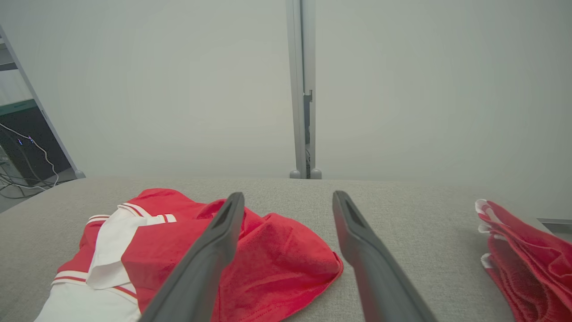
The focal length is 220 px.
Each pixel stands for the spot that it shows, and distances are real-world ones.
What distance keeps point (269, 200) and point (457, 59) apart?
604mm

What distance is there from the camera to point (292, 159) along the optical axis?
30.32 inches

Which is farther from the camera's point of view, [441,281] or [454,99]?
[454,99]

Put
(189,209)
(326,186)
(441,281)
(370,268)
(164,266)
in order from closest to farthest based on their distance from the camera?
(370,268), (164,266), (441,281), (189,209), (326,186)

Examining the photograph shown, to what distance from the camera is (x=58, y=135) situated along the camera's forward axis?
2.902 ft

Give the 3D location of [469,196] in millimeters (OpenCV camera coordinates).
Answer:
(332, 30, 388)

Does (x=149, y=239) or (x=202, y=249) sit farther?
(x=149, y=239)

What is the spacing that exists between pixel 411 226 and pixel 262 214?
8.78 inches

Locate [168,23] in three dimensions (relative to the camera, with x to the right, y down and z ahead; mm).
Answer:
(-334, -448, 619)

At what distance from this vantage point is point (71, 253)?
0.31 meters

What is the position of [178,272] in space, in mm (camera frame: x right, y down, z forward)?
(-31, 27, 65)

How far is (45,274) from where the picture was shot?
0.28m

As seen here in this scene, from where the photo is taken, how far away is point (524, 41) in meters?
0.50

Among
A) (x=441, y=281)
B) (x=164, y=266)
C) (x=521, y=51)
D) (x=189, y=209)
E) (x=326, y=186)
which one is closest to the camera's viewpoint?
(x=164, y=266)

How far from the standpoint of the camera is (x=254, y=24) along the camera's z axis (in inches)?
23.17

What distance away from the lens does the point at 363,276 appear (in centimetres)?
7.0

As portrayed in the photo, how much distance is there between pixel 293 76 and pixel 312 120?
0.14 metres

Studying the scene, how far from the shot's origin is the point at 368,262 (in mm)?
69

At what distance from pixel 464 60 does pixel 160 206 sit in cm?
76.6

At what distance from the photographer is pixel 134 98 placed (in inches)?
29.56

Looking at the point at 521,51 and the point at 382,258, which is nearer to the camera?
the point at 382,258

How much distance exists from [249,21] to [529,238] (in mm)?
700

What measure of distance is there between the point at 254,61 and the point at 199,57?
0.563ft
